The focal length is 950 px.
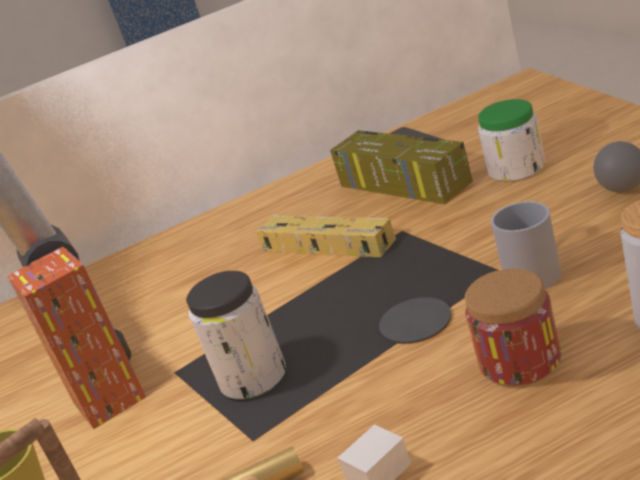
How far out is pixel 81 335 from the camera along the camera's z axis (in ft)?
3.56

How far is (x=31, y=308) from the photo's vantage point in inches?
41.13

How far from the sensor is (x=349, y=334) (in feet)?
3.75

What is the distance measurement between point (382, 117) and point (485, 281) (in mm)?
757

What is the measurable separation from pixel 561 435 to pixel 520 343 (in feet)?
0.32

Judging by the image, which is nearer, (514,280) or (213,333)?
(514,280)

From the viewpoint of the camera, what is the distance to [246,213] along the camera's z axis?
1523 millimetres

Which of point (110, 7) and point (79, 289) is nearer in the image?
point (79, 289)

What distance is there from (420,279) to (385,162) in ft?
0.84

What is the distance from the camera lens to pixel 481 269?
3.885 ft

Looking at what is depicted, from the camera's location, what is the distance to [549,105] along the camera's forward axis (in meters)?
1.55

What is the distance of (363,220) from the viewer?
1310 mm

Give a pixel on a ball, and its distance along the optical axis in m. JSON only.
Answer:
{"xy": [618, 166], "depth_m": 1.207}

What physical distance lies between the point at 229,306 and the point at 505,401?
307 millimetres

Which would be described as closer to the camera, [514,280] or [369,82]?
[514,280]

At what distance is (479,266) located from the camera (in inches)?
46.90

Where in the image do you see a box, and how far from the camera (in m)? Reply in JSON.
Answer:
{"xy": [403, 165], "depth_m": 1.374}

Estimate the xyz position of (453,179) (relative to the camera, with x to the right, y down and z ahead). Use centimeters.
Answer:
(19.1, -8.6, 136.0)

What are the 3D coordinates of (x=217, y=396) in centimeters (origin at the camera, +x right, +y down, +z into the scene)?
(-12.0, 18.3, 111.2)
